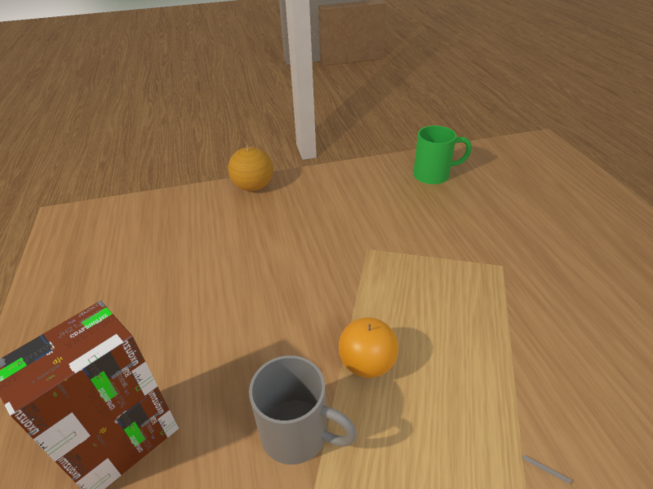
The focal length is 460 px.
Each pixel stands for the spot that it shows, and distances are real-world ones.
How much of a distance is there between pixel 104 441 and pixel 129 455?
0.157ft

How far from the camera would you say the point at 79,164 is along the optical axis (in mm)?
2125

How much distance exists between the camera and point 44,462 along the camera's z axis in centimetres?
48.6

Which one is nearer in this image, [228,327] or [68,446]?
[68,446]

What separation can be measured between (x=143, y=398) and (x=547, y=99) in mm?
2668

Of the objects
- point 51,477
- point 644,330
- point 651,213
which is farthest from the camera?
point 651,213

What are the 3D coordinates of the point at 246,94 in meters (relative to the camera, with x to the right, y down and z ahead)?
(-0.464, -0.873, 2.663)

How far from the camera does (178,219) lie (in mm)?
795

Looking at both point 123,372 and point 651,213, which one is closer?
point 123,372

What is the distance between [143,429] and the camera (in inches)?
18.33

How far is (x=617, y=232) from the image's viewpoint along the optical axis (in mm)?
740

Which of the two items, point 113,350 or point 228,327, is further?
point 228,327

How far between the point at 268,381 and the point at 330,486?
0.121 metres

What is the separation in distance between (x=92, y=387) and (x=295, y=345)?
25.6 centimetres

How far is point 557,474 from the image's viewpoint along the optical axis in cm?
45.9

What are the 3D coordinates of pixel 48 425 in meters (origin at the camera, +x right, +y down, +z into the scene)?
(-0.229, 0.149, 0.376)

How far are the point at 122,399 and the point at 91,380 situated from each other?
0.157 ft

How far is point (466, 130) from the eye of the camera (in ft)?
7.456

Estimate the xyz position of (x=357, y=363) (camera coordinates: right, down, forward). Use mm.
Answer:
(36, 135, 516)

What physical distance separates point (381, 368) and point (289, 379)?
10.5cm

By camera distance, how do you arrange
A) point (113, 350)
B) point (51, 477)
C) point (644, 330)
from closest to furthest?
point (113, 350), point (51, 477), point (644, 330)

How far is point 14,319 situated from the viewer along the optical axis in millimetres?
636

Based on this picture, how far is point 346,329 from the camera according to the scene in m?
0.539
